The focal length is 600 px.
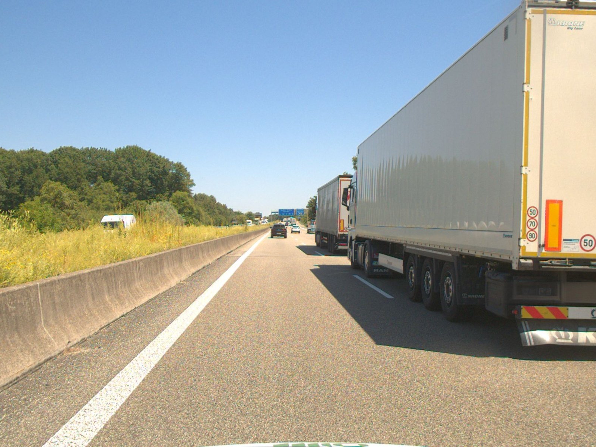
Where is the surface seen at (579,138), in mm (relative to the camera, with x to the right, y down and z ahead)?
(2719, -788, 5846)

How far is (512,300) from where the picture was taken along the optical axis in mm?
8279

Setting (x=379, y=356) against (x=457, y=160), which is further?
(x=457, y=160)

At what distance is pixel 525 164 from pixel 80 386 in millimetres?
5315

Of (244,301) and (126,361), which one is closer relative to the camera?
(126,361)

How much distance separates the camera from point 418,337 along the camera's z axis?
27.2ft

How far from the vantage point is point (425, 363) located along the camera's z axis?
267 inches

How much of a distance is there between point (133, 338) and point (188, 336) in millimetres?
725

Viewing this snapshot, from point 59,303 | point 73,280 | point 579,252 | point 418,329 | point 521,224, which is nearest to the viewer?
point 579,252

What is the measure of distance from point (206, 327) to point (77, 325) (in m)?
1.95

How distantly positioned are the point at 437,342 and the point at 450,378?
73.8 inches

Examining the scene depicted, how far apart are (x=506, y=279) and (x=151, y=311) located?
588 cm

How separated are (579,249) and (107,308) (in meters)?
6.57

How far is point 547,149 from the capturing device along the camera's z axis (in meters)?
6.40

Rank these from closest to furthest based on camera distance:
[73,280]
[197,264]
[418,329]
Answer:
1. [73,280]
2. [418,329]
3. [197,264]

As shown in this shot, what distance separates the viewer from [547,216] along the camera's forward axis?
6.35 m

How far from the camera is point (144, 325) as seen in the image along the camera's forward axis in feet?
29.7

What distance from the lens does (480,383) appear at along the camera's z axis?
19.4ft

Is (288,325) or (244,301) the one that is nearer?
(288,325)

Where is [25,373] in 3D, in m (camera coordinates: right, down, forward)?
(-2.66, 1.40, 5.85)

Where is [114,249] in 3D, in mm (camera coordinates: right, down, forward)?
(-3632, 491, 11860)

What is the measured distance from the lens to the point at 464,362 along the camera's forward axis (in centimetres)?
682

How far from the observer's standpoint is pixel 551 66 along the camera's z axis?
6374 mm
